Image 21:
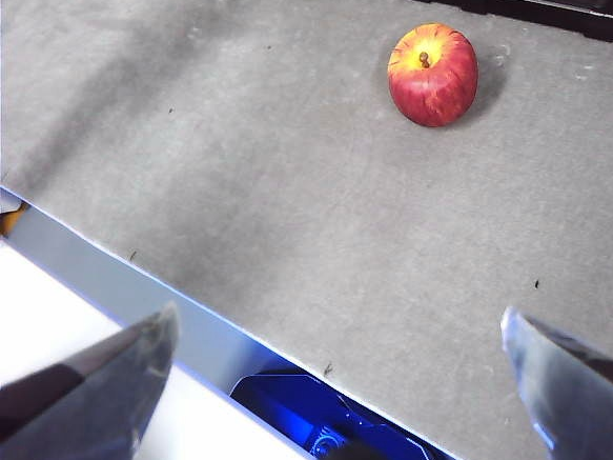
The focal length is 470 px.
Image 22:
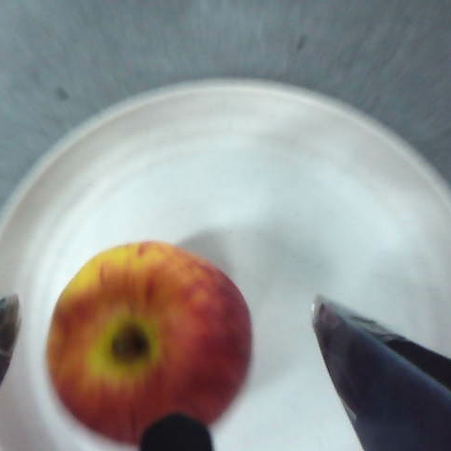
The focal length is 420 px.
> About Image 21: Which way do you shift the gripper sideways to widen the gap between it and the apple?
Left
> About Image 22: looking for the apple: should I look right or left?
Left
